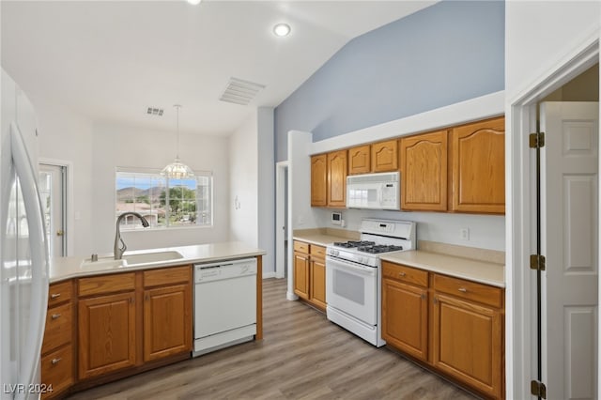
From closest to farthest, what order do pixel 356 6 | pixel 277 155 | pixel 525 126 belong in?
1. pixel 525 126
2. pixel 356 6
3. pixel 277 155

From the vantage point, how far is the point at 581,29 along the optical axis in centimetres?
117

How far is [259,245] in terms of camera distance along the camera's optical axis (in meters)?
5.30

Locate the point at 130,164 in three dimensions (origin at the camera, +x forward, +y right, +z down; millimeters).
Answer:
(5750, -3247, -671)

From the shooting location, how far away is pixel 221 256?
108 inches

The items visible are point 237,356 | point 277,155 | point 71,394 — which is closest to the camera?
point 71,394

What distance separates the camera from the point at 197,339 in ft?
8.76

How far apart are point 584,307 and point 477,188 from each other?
0.99 metres

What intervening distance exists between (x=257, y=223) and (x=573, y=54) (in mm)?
4602

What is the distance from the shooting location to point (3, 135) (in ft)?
2.32

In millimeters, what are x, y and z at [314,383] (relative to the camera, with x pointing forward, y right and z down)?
(2375, 107, 1445)

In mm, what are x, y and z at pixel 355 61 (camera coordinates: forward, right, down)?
(4000, 728, -1836)

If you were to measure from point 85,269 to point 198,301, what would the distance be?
0.89 m

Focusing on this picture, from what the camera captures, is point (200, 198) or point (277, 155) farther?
point (200, 198)

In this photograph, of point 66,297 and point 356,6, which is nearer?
point 66,297

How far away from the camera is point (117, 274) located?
2.31 metres

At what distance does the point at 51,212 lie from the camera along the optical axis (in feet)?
13.6

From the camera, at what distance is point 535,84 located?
154 cm

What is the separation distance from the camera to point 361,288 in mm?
3049

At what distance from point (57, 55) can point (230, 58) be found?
6.11ft

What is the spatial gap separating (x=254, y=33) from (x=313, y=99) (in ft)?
4.87

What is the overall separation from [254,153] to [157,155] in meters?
2.08

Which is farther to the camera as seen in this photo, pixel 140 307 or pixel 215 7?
pixel 215 7
